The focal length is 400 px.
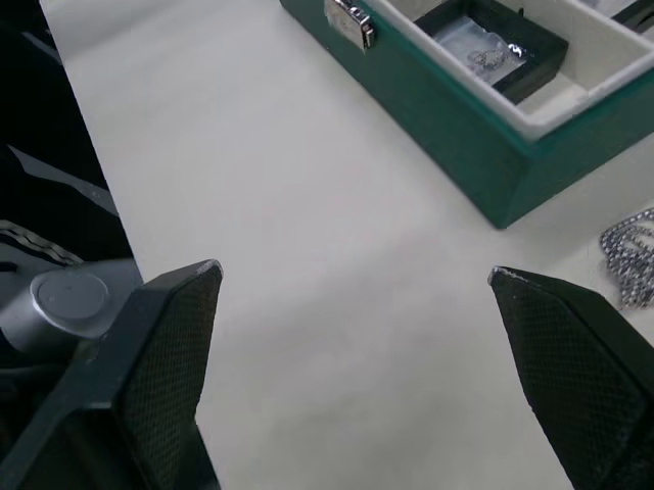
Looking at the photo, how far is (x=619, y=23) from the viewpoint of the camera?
17.2 centimetres

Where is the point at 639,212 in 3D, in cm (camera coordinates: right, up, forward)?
(13.1, 1.3, 16.5)

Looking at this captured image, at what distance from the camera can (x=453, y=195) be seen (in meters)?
0.184

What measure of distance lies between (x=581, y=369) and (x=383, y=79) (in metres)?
0.162

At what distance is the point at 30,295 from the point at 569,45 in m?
0.420

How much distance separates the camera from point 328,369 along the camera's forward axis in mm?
159

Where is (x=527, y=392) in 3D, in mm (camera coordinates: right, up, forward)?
(44, -33, 87)

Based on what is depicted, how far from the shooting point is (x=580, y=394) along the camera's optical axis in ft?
0.226

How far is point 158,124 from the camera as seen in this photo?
245 millimetres

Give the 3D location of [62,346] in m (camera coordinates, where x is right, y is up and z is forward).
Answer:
(-0.223, -0.087, 0.334)

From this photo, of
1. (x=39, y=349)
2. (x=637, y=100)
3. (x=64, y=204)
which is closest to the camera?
(x=637, y=100)

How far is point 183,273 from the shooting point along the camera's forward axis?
88mm

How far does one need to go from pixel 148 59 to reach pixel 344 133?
164 mm

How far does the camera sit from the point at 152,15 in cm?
29.7

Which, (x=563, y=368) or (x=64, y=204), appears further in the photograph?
(x=64, y=204)

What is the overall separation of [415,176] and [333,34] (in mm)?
96

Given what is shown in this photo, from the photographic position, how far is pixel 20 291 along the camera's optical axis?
0.344 m

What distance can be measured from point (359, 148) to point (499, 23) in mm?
98

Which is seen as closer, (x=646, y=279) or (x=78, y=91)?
(x=646, y=279)

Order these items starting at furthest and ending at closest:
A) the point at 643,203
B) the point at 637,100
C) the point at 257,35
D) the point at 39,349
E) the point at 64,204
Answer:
the point at 64,204
the point at 39,349
the point at 257,35
the point at 643,203
the point at 637,100

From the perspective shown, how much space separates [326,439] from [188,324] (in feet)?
0.302

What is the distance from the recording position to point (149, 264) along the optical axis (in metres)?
0.203

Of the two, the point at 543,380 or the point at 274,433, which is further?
the point at 274,433
